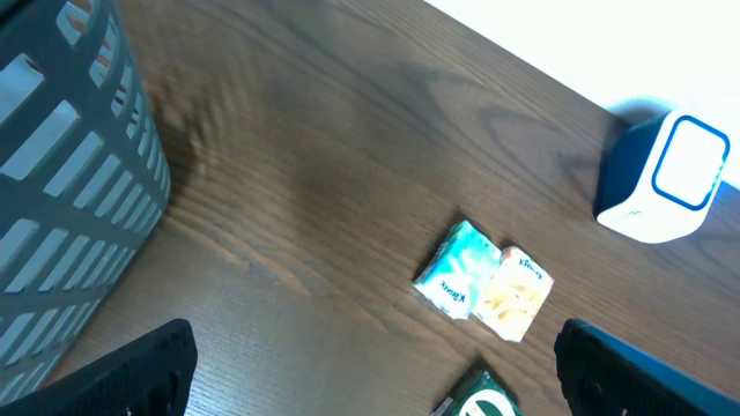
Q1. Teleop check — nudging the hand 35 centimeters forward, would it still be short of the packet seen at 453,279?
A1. No

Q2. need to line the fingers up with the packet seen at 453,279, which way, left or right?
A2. right

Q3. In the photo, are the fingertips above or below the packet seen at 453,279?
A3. Below

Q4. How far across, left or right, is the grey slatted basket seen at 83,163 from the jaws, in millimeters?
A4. left 142

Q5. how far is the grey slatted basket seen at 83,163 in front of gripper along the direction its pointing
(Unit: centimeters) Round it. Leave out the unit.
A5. 10

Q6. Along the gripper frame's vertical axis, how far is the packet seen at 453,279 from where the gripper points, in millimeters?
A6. down 127

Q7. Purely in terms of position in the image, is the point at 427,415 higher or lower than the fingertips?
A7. Lower

